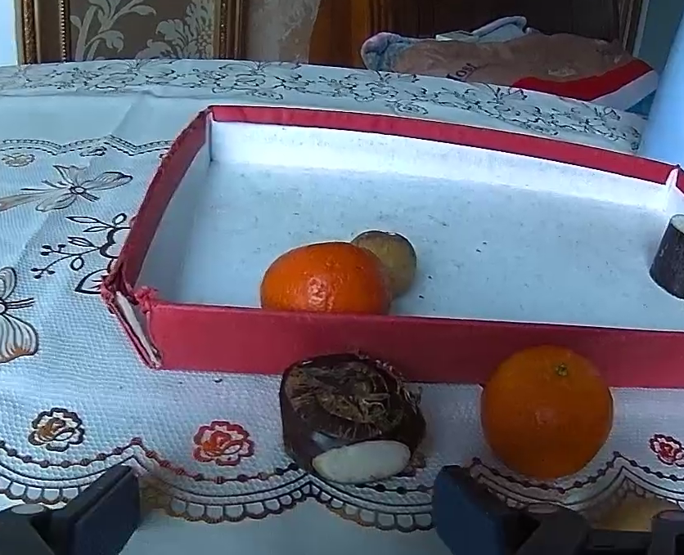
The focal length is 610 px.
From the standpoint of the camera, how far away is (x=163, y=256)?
0.774ft

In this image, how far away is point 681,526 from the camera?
0.275 ft

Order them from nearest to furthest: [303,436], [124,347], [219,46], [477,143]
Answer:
[303,436]
[124,347]
[477,143]
[219,46]

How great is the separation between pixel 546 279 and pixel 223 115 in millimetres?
194

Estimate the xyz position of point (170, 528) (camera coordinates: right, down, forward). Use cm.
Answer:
(-4.5, 6.6, 14.8)

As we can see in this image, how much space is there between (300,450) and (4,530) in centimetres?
9.5

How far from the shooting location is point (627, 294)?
281 millimetres

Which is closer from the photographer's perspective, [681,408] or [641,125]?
[681,408]

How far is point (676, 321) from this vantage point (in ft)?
0.881

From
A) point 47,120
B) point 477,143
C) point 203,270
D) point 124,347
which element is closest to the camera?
point 124,347

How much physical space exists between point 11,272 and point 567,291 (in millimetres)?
250

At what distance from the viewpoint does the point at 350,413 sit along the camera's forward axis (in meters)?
0.164

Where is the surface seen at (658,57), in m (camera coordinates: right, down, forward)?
(1.889, -1.328, 3.134)

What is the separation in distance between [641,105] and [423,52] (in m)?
0.794

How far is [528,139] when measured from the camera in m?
0.363

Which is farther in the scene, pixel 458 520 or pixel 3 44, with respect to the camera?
pixel 3 44

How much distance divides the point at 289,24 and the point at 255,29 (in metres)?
0.091

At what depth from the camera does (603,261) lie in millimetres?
305

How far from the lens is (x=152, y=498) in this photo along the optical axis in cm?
15.5

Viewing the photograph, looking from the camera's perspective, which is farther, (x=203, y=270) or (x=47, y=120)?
(x=47, y=120)

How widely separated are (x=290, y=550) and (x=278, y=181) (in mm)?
224

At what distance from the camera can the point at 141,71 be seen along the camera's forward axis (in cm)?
53.9

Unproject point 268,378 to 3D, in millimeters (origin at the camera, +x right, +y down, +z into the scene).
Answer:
(-24, 34, 202)
